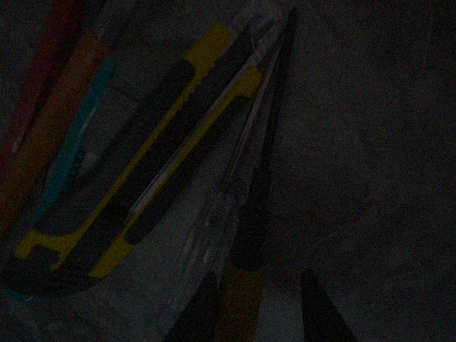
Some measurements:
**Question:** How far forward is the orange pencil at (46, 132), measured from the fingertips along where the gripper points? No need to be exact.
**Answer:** 3 centimeters

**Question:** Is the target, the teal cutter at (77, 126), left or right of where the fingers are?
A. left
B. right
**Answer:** A

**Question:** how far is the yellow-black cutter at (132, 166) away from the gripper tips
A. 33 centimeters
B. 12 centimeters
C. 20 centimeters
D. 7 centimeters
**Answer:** D

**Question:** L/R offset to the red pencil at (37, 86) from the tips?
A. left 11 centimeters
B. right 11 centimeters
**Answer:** A

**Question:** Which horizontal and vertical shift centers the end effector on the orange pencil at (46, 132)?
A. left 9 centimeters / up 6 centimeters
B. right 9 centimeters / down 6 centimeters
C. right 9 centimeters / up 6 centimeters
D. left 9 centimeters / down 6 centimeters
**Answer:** A

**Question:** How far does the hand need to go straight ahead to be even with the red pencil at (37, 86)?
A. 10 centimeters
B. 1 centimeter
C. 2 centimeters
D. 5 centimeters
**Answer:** D

